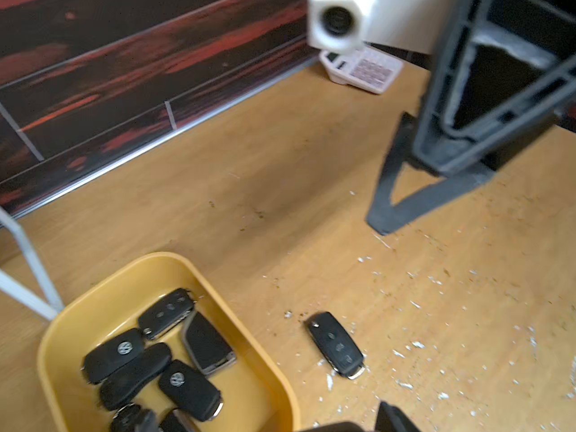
Q1. Looking at this picture, how long is the black key fob @ (184, 384)?
1. 6.6 centimetres
2. 12.7 centimetres
A1. 1

Q2. depth from camera for the black car key @ (175, 306)
1. 35.1 centimetres
2. 127.4 centimetres
3. 66.8 centimetres
4. 18.4 centimetres
A2. 1

Q3. From where this photo was taken, how far away is the black key fob @ (184, 384)?
1. 59.8 centimetres
2. 30.4 centimetres
3. 15.4 centimetres
4. 117.9 centimetres
A3. 2

